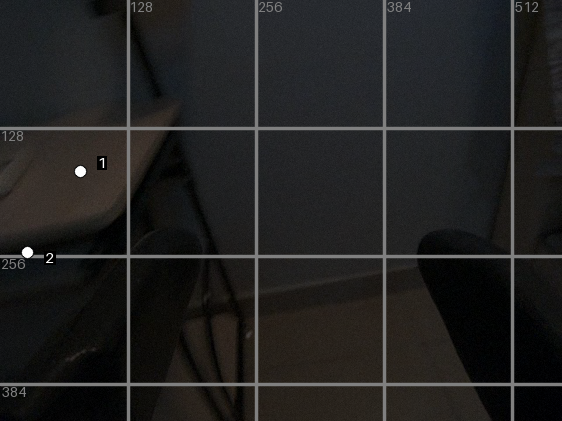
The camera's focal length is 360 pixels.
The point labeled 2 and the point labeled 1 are 13.5 cm apart.
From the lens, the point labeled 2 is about 38.0 cm away.
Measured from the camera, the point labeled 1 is 47.4 cm away.
